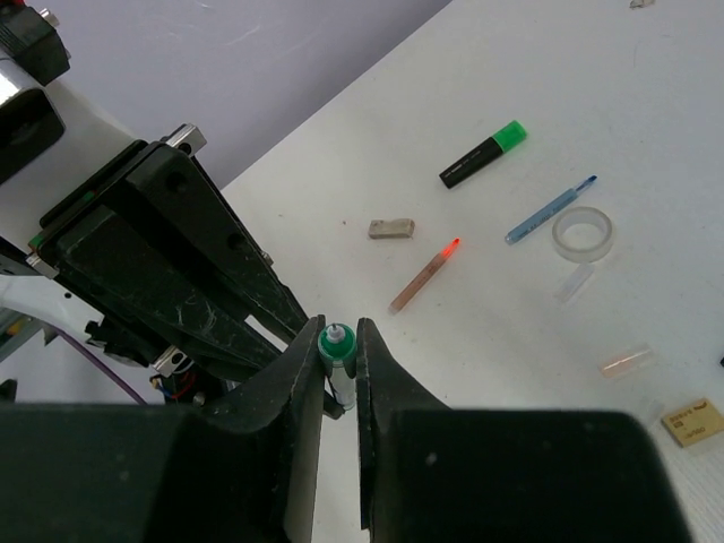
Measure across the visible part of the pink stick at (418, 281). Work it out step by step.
True size ≈ 10.7 cm
Opposite edges: (391, 311), (459, 238)
Size in pixels = sqrt((459 - 391)^2 + (311 - 238)^2) = 100 px
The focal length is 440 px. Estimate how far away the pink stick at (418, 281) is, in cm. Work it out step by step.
Depth = focal length * true size / size in pixels = 440 * 10.7 / 100 = 47.1 cm
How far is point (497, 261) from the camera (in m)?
0.45
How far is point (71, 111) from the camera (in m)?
0.16
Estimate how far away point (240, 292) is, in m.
0.20
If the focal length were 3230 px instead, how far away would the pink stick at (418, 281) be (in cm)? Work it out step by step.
Depth = focal length * true size / size in pixels = 3230 * 10.7 / 100 = 345.6 cm
